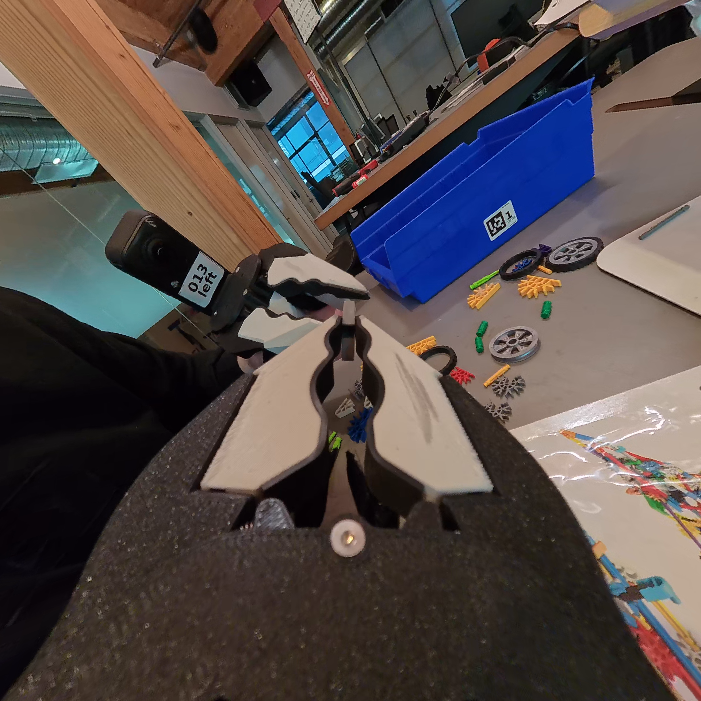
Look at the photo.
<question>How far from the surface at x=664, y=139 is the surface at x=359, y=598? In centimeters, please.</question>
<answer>roughly 54.2 centimeters</answer>
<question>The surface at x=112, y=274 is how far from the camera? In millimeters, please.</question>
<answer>Its depth is about 2042 millimeters.</answer>
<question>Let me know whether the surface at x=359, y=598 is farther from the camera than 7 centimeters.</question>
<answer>No</answer>
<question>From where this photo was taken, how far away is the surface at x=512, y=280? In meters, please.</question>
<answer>0.319 meters.</answer>
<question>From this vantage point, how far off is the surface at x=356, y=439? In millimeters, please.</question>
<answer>Its depth is about 280 millimeters.</answer>
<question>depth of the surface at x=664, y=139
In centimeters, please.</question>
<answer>The depth is 33.8 centimeters.</answer>
